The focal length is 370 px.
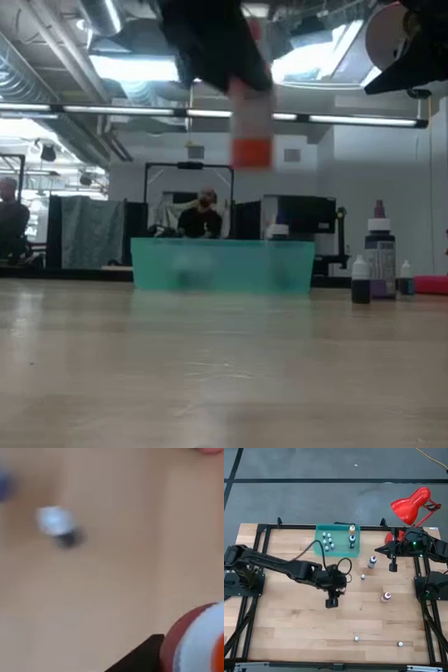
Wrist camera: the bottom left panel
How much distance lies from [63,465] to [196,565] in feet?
0.505

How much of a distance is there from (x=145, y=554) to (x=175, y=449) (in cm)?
10.8

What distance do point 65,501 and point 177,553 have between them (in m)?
0.109

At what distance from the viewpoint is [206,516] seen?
11.96 inches

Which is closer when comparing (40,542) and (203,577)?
(203,577)

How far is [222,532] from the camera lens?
0.295m

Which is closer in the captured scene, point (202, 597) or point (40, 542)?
point (202, 597)

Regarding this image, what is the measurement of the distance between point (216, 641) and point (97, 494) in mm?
274

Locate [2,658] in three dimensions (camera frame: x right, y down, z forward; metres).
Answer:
(-0.079, 0.073, 0.287)

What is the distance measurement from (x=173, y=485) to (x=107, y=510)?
0.062 metres

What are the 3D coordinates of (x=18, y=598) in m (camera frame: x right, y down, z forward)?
(-0.071, 0.031, 0.305)

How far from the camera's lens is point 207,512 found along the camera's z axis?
0.305 meters

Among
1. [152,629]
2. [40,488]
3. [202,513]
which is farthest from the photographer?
[40,488]

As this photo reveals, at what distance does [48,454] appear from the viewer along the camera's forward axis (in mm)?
359

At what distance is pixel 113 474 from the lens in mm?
338

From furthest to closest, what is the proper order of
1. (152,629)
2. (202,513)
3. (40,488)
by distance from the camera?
(40,488) → (202,513) → (152,629)

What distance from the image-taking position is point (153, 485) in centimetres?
32.5

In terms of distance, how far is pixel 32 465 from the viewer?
1.171 ft

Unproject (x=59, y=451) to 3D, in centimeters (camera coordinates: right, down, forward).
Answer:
(-4.5, -9.8, 35.8)

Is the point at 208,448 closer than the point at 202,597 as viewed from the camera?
No

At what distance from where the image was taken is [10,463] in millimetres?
362

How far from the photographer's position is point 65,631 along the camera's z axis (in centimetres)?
28.6

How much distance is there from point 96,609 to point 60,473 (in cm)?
13.3
